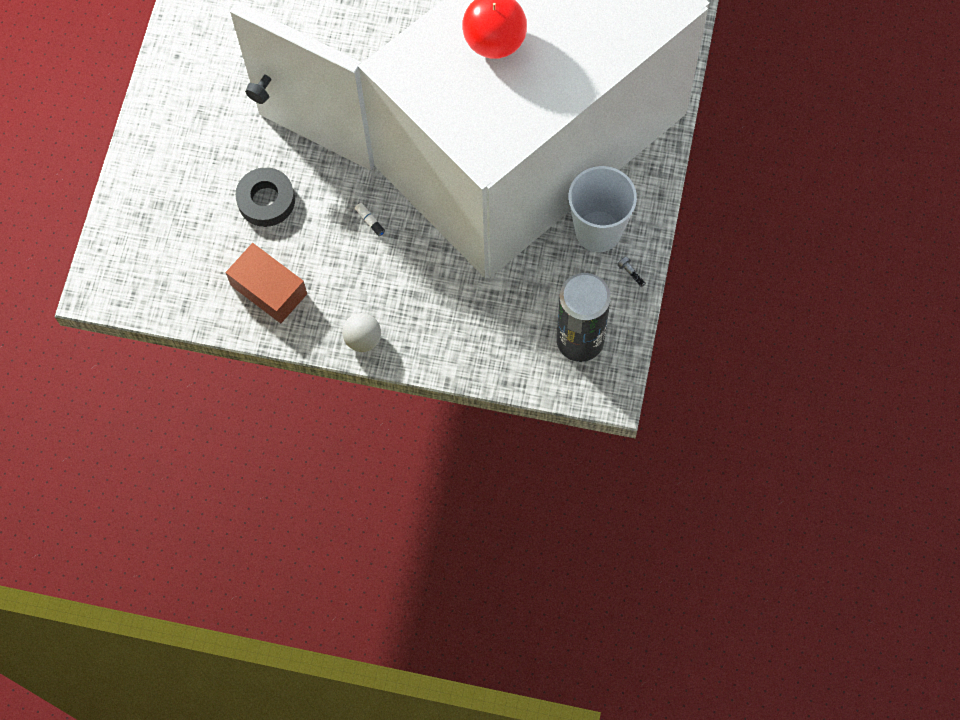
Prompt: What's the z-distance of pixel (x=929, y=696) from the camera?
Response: 7.9 feet from the camera.

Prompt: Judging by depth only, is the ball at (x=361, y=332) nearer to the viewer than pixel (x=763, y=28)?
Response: Yes.

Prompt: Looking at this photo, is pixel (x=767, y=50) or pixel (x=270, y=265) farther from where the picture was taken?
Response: It would be pixel (x=767, y=50).

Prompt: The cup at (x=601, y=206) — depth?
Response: Its depth is about 6.3 feet.

